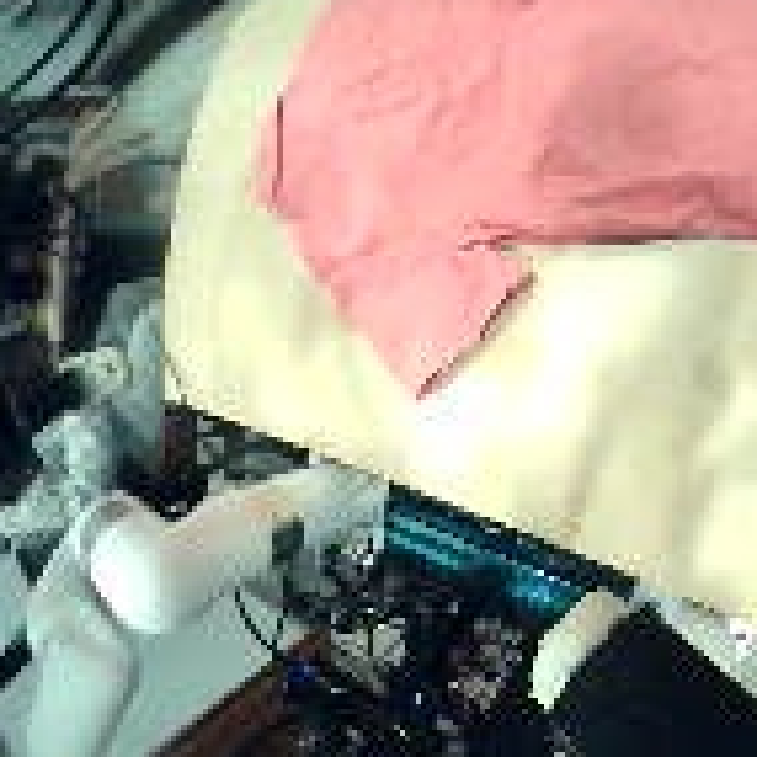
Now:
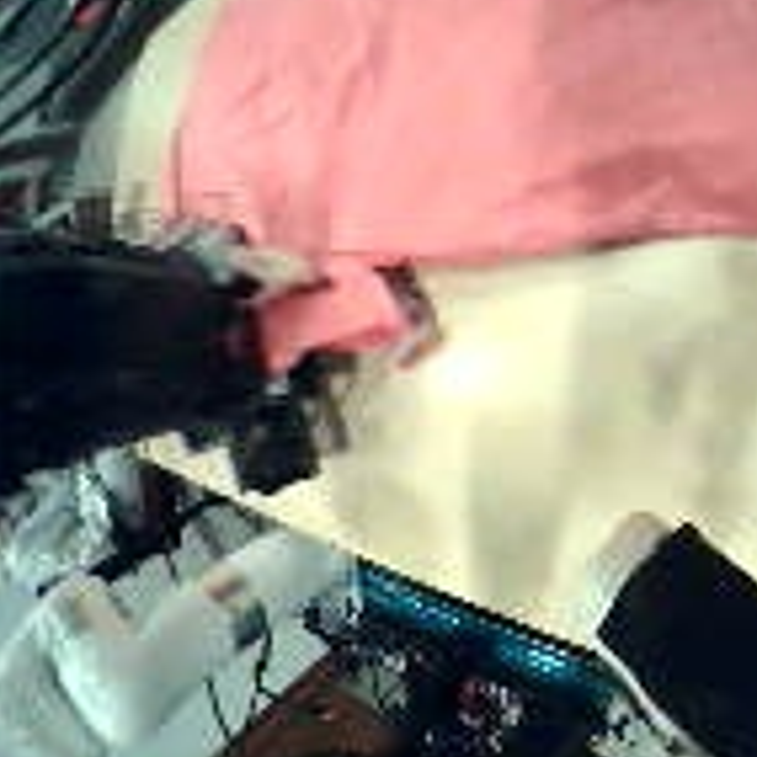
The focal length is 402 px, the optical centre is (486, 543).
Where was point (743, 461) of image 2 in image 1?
[737, 411]
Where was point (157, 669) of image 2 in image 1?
[200, 564]
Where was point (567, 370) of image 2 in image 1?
[616, 336]
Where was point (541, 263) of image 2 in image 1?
[606, 259]
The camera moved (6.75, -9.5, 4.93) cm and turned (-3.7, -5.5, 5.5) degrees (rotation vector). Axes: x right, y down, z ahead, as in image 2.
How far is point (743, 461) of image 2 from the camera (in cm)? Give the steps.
Same point in image 1: (737, 411)
Lens distortion: too large to triangulate
Depth by eye: about 20.1 cm
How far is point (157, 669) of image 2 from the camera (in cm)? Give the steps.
Same point in image 1: (200, 564)
Lens distortion: too large to triangulate
Depth by eye: about 28.2 cm
